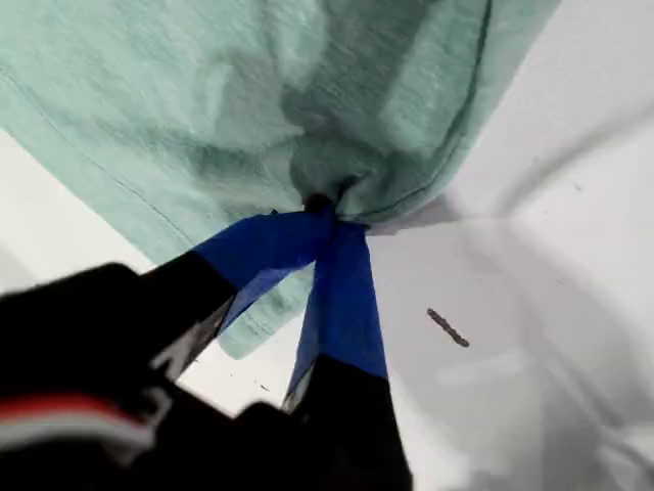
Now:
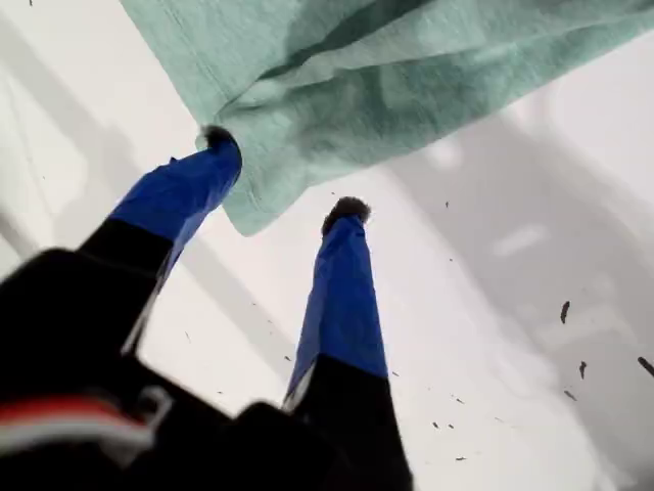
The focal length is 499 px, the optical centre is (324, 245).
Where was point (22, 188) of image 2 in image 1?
out of view
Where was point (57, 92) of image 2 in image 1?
out of view
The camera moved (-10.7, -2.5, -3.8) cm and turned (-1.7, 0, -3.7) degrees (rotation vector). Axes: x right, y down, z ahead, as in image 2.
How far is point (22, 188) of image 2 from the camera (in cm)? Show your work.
In image 1: out of view, so can't triangulate
Depth ≈ 35.3 cm
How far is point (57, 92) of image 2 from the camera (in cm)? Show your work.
In image 1: out of view, so can't triangulate
Depth ≈ 28.2 cm
